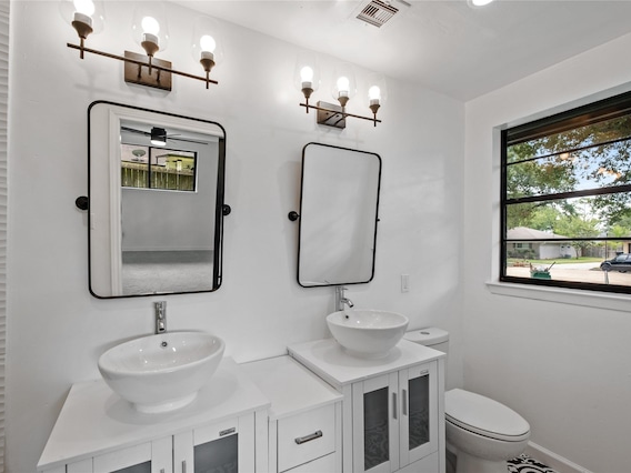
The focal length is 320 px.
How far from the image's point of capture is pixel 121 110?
51.8 inches

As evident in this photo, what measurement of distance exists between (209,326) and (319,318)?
599 mm

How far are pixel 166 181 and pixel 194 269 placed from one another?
41 centimetres

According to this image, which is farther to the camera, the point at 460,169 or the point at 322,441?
the point at 460,169

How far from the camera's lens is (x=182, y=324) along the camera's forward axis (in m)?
1.44

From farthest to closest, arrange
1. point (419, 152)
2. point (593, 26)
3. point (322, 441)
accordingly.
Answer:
point (419, 152) → point (593, 26) → point (322, 441)

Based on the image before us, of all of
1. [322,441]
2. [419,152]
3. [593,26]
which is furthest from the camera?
[419,152]

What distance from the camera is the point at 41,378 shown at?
121 centimetres

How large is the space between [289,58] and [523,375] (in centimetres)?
242

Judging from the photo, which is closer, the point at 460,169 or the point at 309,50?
the point at 309,50

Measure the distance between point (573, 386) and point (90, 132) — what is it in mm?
2757

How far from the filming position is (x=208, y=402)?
1.11 meters

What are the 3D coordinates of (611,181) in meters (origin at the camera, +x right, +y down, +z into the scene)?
(1.70, -0.32, 1.77)

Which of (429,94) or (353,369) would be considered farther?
(429,94)

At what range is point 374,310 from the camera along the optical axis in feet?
6.09

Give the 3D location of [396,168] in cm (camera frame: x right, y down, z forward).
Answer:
(54, -46, 210)

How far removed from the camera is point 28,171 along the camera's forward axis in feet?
3.96

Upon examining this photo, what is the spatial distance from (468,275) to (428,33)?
1663 mm

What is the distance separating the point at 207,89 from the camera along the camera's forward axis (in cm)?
146

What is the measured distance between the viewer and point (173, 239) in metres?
1.42

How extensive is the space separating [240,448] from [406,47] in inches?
80.0

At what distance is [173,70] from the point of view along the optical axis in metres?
1.40

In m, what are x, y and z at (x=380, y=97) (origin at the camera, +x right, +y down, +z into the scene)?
(0.38, -0.81, 1.82)
